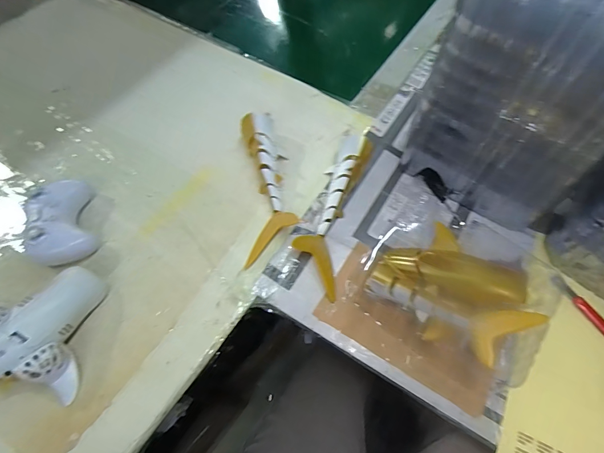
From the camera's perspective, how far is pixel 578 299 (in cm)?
39.9

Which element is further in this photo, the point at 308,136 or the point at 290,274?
the point at 308,136

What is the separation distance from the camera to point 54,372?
0.362 m

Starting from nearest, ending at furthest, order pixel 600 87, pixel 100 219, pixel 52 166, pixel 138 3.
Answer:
1. pixel 600 87
2. pixel 100 219
3. pixel 52 166
4. pixel 138 3

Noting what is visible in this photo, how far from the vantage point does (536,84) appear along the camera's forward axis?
11.38 inches

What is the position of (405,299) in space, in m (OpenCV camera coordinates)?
(0.107, 0.075, 0.343)

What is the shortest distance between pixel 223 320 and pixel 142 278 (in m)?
0.112

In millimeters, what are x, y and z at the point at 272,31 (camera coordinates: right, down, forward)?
(-57, -394, 704)

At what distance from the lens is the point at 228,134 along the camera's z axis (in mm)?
596

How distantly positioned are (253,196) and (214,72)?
0.845 feet

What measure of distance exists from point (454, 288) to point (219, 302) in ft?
0.877

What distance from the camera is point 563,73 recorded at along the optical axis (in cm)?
27.1

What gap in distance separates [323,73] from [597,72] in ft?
1.608

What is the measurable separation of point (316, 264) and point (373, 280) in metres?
0.096

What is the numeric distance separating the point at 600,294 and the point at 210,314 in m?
0.472

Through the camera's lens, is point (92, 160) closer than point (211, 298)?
No

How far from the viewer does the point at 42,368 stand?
0.353m

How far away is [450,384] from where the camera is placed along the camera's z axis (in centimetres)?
35.8

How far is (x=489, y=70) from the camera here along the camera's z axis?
12.12 inches

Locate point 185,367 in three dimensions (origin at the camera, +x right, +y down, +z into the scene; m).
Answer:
(-0.123, 0.149, 0.376)

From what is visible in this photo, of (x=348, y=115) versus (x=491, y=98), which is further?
(x=348, y=115)

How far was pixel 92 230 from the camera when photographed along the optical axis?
470mm

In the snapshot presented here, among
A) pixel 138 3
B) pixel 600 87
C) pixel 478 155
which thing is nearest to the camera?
pixel 600 87
